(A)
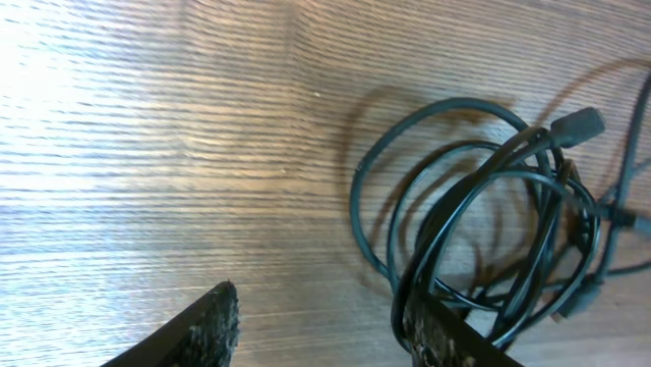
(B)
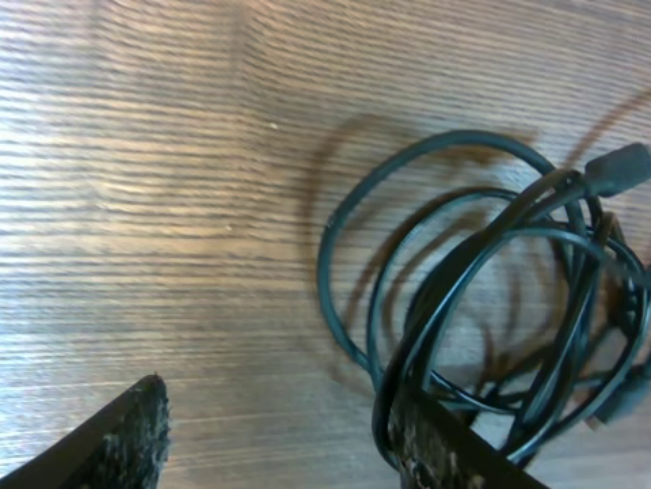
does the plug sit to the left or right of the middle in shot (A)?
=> right
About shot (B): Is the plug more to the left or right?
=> right
